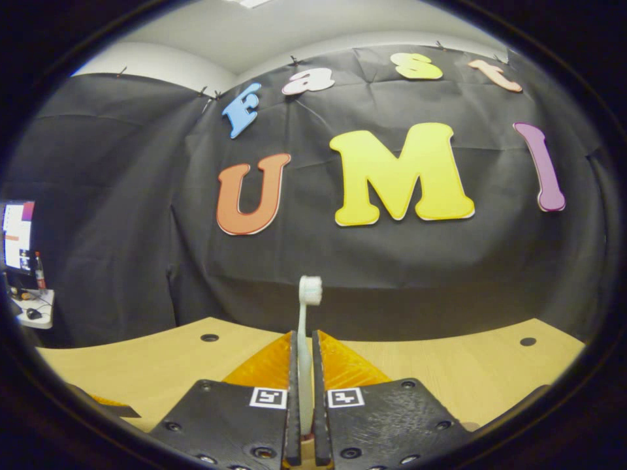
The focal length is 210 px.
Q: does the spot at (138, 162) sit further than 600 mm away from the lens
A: Yes
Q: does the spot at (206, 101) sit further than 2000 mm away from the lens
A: No
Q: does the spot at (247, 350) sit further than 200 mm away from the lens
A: Yes
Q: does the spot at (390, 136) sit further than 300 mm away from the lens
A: Yes
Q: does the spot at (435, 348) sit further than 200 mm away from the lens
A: Yes
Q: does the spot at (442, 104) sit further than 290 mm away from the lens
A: Yes
